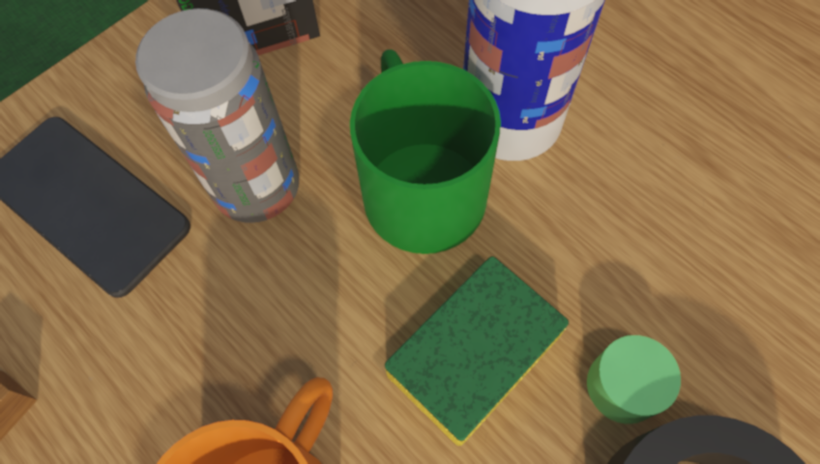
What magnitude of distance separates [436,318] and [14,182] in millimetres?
315

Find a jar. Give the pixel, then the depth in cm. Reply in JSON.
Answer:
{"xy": [219, 112], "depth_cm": 35.1}

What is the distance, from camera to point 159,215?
0.47 m

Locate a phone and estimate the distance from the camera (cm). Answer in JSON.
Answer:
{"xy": [89, 206], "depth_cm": 46.8}

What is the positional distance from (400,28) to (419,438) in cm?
31.3

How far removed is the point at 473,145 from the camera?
45.7cm

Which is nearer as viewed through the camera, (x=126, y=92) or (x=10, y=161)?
(x=10, y=161)

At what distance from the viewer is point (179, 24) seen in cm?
35.2

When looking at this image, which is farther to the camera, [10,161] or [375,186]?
[10,161]

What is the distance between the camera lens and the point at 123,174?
478mm

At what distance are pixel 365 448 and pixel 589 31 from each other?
27.5cm

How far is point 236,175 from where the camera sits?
1.323 ft

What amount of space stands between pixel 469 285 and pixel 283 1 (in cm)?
24.7

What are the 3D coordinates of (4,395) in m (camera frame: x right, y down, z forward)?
(-0.236, 0.095, 0.394)

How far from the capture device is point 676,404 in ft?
1.36

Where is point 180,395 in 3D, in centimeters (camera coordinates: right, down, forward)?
(-14.3, 10.2, 42.3)

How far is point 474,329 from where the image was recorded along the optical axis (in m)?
0.41

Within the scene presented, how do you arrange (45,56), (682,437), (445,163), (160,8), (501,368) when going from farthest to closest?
(45,56), (160,8), (445,163), (501,368), (682,437)

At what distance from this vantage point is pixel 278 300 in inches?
17.59
